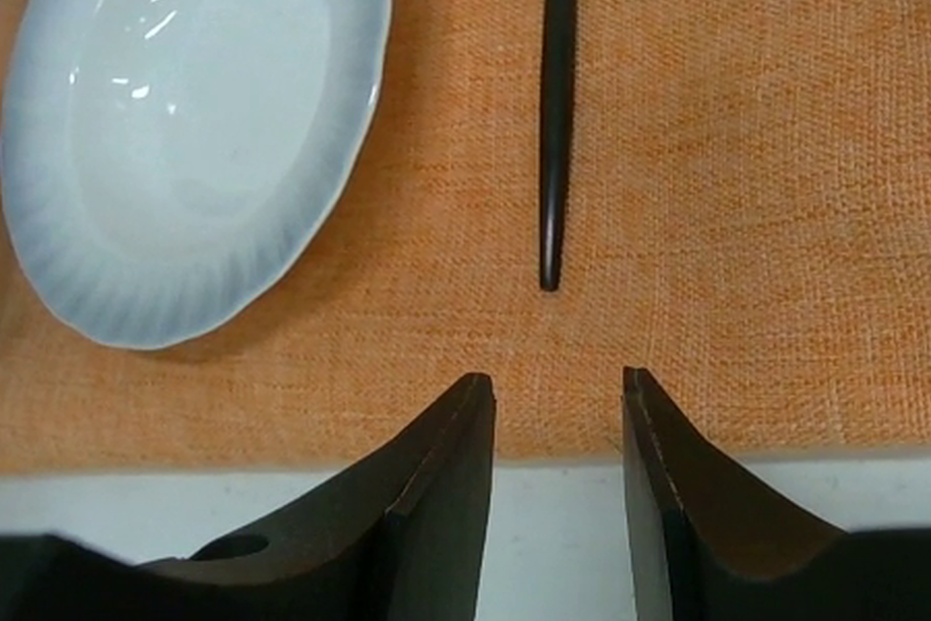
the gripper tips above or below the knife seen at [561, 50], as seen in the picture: below
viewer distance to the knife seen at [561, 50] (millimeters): 233
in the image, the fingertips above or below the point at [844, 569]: above
